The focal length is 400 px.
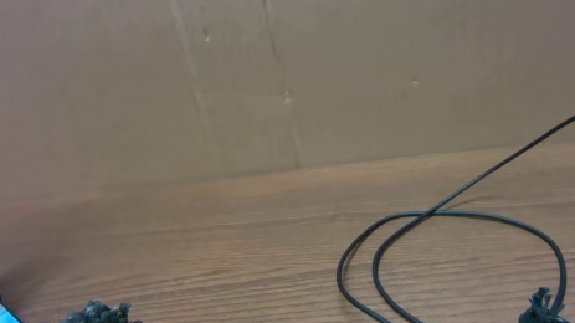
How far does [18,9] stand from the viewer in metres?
0.676

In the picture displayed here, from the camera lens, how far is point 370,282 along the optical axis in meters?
0.371

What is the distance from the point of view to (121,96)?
0.693 m

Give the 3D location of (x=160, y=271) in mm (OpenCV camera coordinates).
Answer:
(-145, 128, 475)

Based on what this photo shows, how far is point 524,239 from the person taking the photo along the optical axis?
373 mm

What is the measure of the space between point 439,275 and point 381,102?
0.305 meters

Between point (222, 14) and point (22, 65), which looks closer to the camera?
point (222, 14)

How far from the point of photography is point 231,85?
64.1cm

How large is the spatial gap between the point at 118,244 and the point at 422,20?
0.512 m

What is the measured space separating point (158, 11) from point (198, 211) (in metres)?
0.302

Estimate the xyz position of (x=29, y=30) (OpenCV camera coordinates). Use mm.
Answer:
(-409, -208, 686)

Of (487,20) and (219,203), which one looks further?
(219,203)

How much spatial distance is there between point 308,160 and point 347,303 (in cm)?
33.0

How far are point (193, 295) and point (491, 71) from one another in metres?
0.477

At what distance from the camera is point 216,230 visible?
533 mm

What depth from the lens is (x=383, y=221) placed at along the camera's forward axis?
459 mm

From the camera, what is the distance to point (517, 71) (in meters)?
0.532

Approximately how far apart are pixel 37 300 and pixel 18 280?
78 mm

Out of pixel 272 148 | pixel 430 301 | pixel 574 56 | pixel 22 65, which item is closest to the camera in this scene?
pixel 430 301

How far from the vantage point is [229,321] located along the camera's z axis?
0.369 metres

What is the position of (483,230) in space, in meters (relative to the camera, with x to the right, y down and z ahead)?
(0.205, 0.072, 0.401)

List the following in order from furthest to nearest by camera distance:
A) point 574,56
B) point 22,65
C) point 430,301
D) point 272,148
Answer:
point 22,65, point 272,148, point 574,56, point 430,301

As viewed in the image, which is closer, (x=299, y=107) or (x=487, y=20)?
(x=487, y=20)
